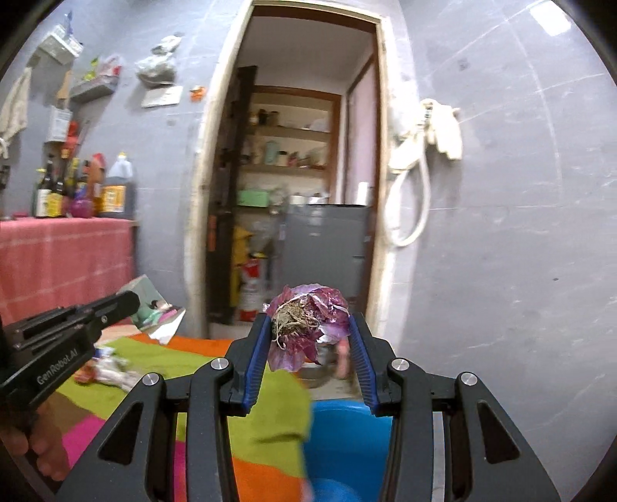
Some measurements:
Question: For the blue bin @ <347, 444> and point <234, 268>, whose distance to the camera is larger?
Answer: point <234, 268>

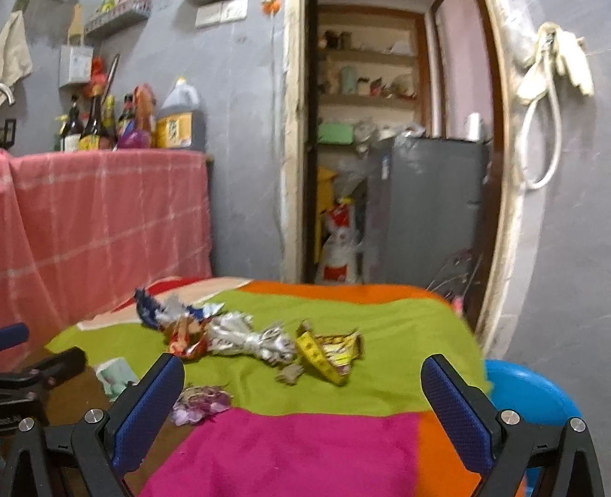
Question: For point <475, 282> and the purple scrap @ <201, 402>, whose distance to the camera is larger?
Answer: point <475, 282>

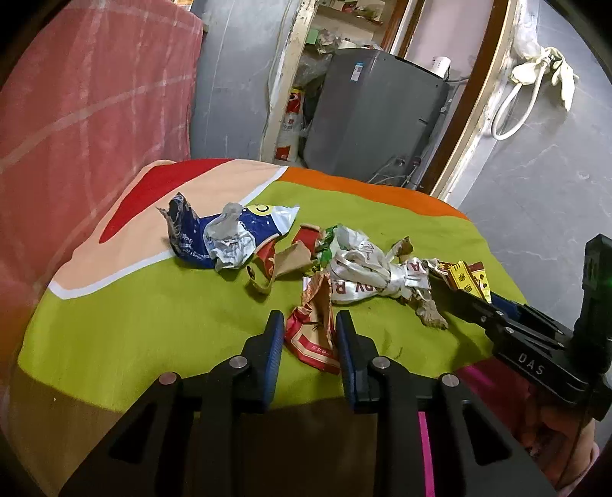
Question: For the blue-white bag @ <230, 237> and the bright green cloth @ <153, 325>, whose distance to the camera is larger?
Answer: the blue-white bag

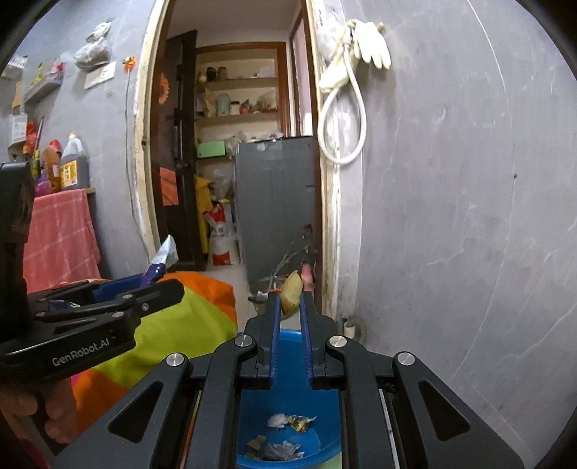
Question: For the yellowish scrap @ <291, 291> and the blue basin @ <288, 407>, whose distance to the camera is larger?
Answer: the blue basin

